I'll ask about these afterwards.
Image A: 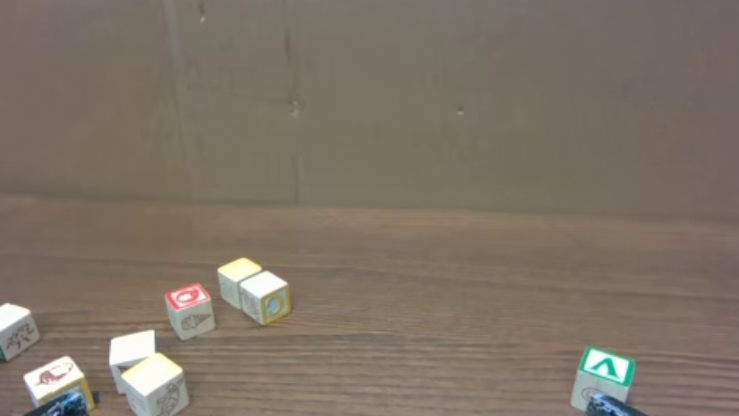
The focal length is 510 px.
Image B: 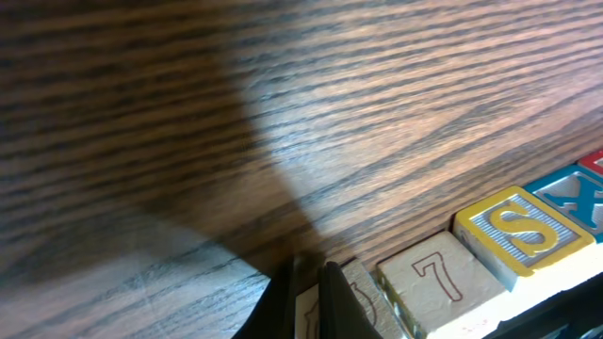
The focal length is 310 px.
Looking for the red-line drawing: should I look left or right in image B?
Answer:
right
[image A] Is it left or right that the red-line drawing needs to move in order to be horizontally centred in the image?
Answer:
right
